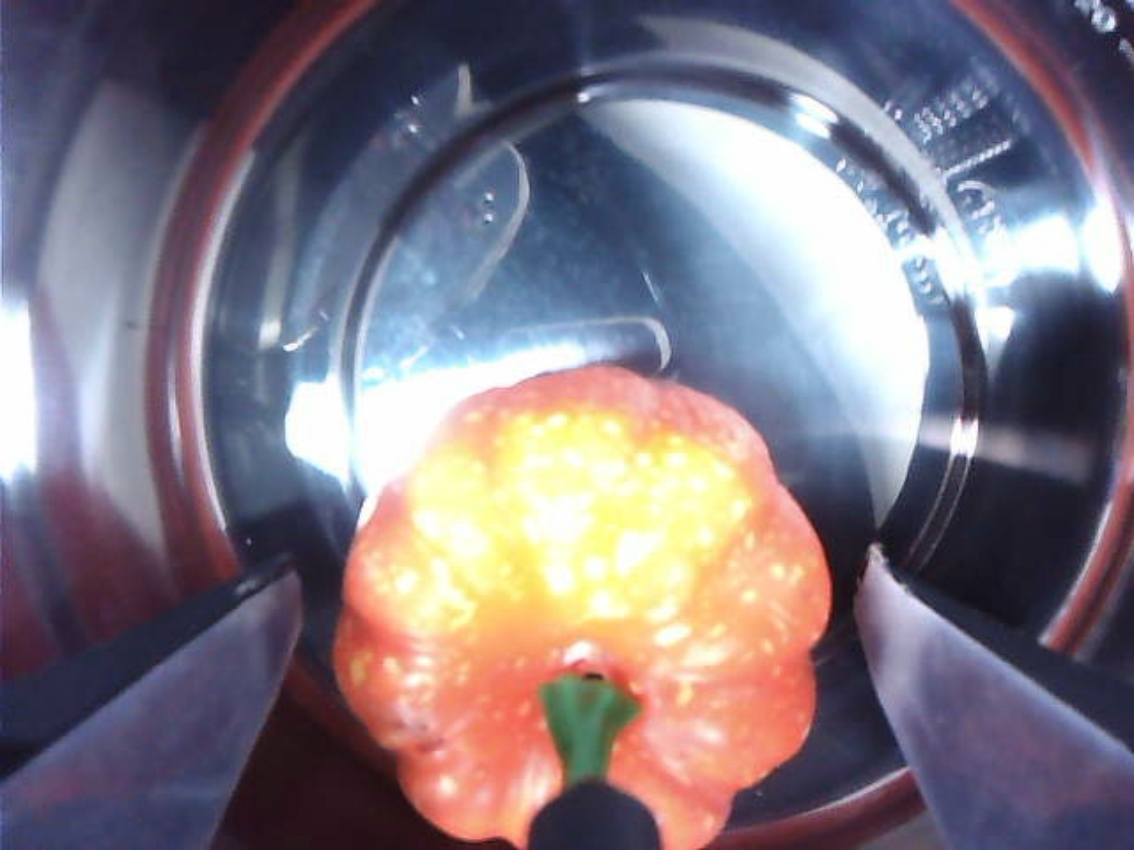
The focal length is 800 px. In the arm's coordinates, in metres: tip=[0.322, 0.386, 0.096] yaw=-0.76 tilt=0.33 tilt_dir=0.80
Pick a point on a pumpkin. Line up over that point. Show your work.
Pumpkin: at (585, 610)
Spot straight below the gripper: (580, 576)
Gap right in the picture ~ 0.000 m
Gap up in the picture ~ 0.004 m
Picture right, in the arm's axes = (cos(yaw), sin(yaw)) = (cos(-0.76), sin(-0.76)) = (0.725, -0.689)
Picture up, in the arm's axes = (-sin(yaw), cos(yaw)) = (0.689, 0.725)
Move = gap right * picture right + gap up * picture up = 0.000 * (0.725, -0.689) + 0.004 * (0.689, 0.725) = (0.003, 0.003) m
New position = tip + move = (0.322, 0.386) + (0.003, 0.003) = (0.325, 0.389) m
Length of the move = sqrt(0.003**2 + 0.003**2) = 0.004 m
Lined up before moving (within 0.02 m)? 0.004 < 0.02, so yes
